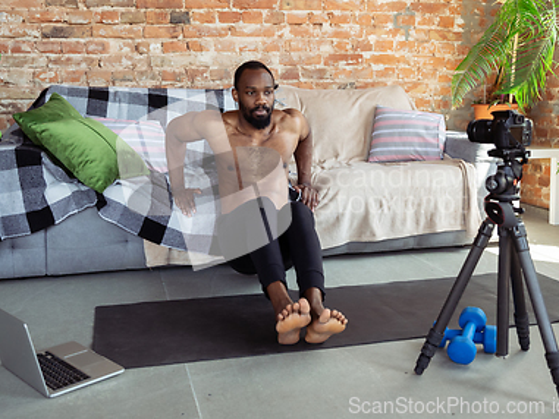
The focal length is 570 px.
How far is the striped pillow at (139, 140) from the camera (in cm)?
295.5
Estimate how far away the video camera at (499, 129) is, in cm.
149.8
